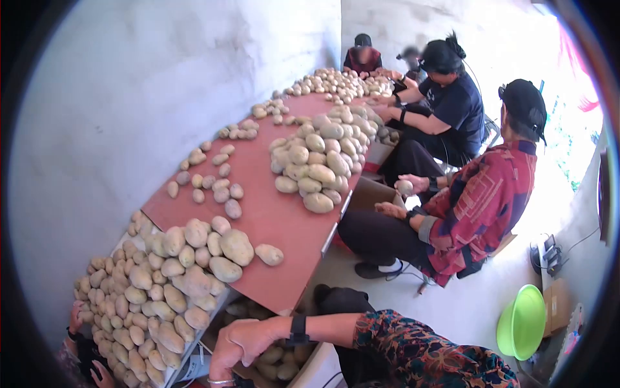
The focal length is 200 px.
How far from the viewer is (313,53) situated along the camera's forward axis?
1.49 meters

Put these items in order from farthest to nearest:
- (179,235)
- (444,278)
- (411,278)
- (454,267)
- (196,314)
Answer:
(411,278)
(444,278)
(454,267)
(179,235)
(196,314)

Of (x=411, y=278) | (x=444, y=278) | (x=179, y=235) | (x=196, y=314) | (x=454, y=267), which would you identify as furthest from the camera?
(x=411, y=278)

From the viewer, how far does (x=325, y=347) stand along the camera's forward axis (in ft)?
1.51

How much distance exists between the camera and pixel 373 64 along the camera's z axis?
1.62 m

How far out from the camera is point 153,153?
0.72 m

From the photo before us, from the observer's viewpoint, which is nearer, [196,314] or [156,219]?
[196,314]

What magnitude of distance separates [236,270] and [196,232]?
15.2 centimetres

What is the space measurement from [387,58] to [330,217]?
2.32 m

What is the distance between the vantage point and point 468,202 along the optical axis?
15.57 inches

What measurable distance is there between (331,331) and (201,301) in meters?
0.32

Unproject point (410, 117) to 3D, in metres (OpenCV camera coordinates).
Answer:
(0.512, -0.404, 0.870)

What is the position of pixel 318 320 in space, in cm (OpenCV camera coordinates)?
(1.5, 22.9, 31.5)

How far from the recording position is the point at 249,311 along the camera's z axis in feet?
2.27

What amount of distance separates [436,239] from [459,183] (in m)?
0.18

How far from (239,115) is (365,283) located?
111.1 cm

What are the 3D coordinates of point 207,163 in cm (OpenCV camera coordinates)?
(-46.8, -15.2, 81.1)

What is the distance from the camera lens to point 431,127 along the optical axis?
0.81m

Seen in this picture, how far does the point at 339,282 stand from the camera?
861 millimetres

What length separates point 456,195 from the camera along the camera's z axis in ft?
1.57

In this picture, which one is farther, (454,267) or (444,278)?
(444,278)

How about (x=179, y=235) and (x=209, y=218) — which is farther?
(x=209, y=218)

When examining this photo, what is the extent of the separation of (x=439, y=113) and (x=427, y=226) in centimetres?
64.6
